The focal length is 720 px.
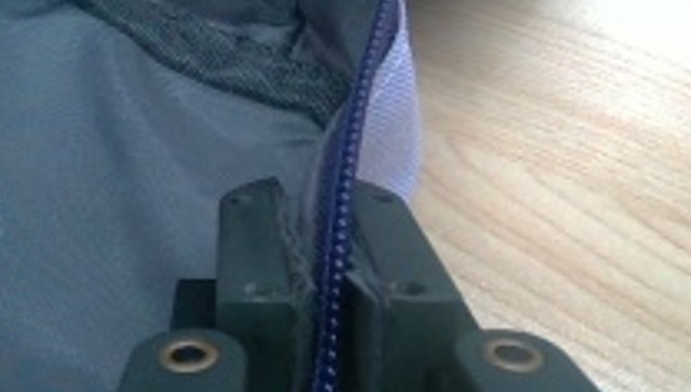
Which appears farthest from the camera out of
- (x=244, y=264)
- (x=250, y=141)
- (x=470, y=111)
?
(x=470, y=111)

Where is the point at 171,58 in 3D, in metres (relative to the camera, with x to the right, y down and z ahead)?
(-0.035, -0.028, 0.142)

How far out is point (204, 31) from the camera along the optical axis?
0.477ft

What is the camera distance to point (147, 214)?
0.339 ft

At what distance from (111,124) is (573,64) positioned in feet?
0.32

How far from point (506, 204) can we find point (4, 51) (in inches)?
4.09

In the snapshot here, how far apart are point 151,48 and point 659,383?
0.360 feet

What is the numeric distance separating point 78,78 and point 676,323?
11.7cm

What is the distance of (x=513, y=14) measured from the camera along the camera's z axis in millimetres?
166

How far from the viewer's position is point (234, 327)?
0.07 metres

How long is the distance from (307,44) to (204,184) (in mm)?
47

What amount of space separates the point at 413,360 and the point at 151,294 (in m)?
0.04

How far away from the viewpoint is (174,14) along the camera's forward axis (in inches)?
5.78

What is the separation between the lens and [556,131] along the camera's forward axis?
0.492 ft

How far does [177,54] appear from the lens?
0.14 metres

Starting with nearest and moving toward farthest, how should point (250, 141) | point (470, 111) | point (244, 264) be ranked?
point (244, 264) < point (250, 141) < point (470, 111)

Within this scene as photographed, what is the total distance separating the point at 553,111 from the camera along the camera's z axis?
6.01 inches

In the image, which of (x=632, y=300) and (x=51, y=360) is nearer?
(x=51, y=360)

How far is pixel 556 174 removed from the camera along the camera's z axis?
145 mm

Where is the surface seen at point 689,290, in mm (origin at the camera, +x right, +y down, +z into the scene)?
(59, 16, 134)

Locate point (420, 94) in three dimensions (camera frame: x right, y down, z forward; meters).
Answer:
(0.015, -0.021, 0.152)

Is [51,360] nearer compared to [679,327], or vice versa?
[51,360]

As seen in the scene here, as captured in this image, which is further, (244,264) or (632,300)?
(632,300)
